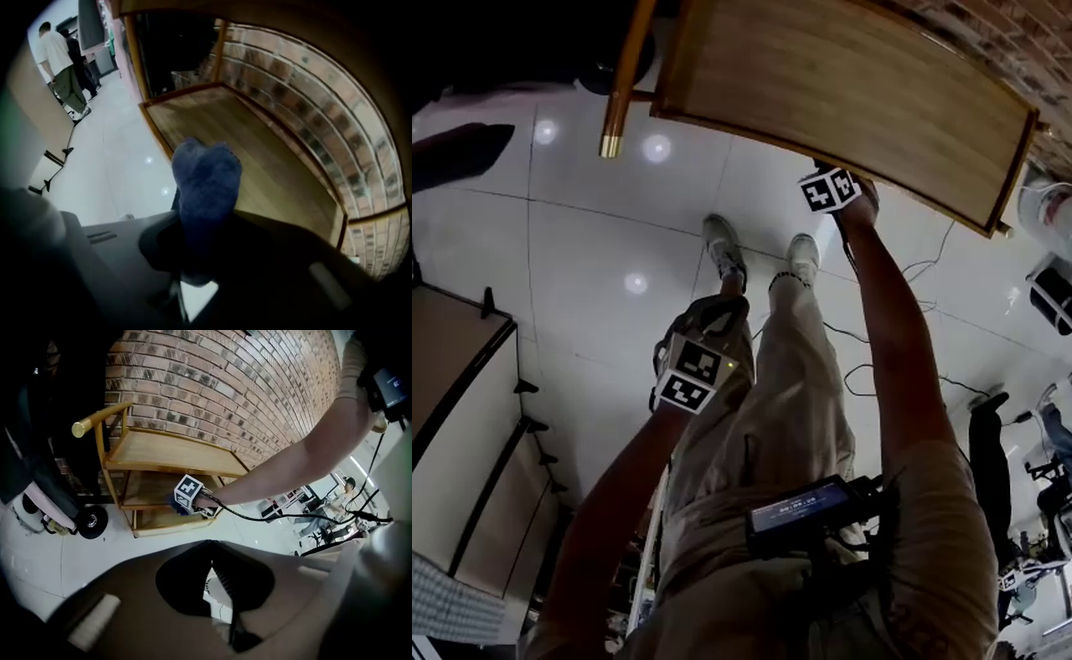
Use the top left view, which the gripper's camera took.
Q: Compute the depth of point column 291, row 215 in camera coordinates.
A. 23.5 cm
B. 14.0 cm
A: B.
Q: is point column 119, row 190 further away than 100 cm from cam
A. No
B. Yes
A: A.
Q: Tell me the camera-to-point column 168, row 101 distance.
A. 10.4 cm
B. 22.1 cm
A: B.
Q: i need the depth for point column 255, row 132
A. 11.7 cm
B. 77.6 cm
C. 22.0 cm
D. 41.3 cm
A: C.
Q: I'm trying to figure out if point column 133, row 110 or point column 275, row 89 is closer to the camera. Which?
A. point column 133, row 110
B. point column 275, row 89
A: B.
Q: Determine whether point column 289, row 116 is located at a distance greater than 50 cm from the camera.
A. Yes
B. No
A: B.
